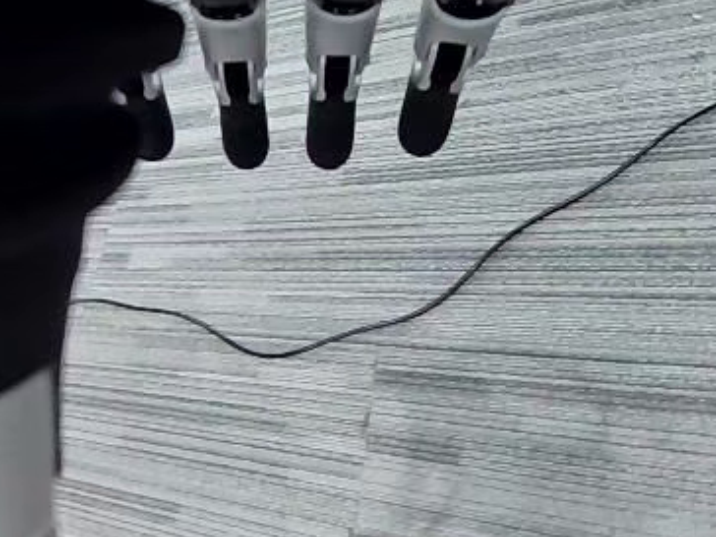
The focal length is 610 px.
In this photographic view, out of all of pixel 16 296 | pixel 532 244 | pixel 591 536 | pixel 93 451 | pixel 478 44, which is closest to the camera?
pixel 16 296

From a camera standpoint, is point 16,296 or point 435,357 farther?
point 435,357

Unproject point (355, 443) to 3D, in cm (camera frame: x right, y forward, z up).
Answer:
(-0.4, 62.5, -17.9)

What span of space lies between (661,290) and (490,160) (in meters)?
0.21

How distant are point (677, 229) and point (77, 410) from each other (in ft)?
2.35

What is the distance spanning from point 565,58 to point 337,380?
1.366ft

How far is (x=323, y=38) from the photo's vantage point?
0.500ft

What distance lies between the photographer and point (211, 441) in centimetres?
69.2

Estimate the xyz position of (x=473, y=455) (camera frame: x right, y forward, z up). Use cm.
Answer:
(10.6, 57.7, -17.4)

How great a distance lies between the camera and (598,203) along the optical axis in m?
0.61

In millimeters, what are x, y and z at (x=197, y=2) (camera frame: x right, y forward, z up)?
(-35, 134, 58)

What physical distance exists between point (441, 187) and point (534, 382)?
22.8cm

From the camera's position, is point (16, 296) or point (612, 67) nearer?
point (16, 296)

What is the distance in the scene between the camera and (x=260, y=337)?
707 mm

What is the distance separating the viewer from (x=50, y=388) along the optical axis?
0.07 metres

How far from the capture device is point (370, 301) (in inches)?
26.30

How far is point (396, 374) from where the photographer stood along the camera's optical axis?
631 mm

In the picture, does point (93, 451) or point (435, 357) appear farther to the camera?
point (93, 451)

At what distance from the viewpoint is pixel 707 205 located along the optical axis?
0.57m

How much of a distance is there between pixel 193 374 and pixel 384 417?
9.81 inches

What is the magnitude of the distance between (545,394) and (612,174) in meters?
0.22

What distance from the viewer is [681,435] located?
52.1cm

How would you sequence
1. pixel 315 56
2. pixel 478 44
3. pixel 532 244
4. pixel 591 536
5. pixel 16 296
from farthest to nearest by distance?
pixel 532 244 > pixel 591 536 > pixel 315 56 > pixel 478 44 > pixel 16 296
